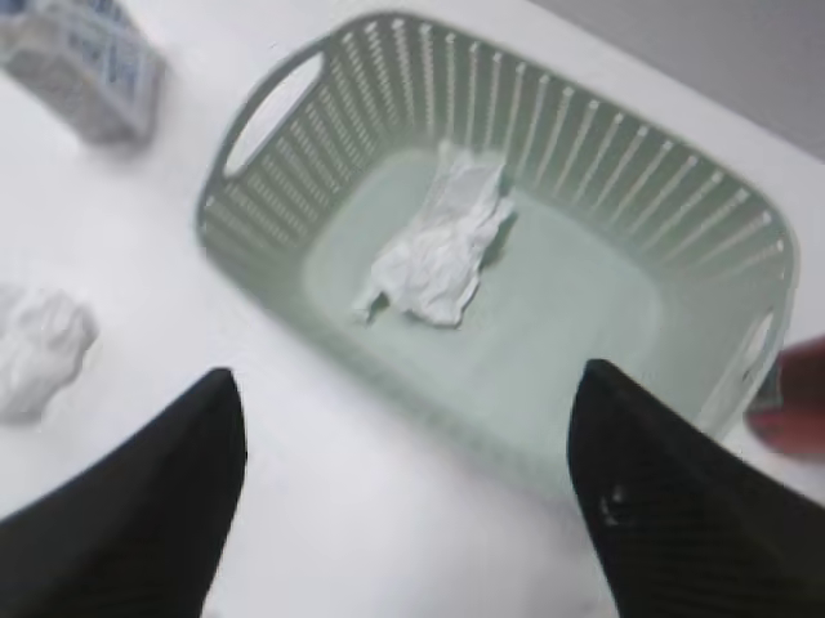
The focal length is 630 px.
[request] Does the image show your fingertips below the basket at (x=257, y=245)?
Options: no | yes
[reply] yes
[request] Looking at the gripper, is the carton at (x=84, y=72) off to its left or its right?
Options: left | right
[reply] left
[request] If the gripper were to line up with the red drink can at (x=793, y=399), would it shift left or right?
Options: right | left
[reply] right
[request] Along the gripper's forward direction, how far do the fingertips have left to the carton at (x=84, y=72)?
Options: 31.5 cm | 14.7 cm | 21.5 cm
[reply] 21.5 cm
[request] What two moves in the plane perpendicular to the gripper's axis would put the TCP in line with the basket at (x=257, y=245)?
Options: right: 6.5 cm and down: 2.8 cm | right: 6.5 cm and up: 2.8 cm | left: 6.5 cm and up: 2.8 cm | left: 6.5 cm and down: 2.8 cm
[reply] left: 6.5 cm and down: 2.8 cm
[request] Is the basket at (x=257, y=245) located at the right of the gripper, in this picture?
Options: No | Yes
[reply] No
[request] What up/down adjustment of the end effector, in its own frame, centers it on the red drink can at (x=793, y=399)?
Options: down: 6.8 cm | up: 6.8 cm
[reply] down: 6.8 cm
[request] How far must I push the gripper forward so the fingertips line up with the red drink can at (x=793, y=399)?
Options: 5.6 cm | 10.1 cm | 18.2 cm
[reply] 10.1 cm
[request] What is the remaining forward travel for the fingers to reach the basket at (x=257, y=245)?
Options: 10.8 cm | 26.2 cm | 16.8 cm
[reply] 16.8 cm
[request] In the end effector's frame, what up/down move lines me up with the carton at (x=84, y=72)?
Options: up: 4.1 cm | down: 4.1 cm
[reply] up: 4.1 cm
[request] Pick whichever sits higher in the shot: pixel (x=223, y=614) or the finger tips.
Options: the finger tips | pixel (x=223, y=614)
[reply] the finger tips
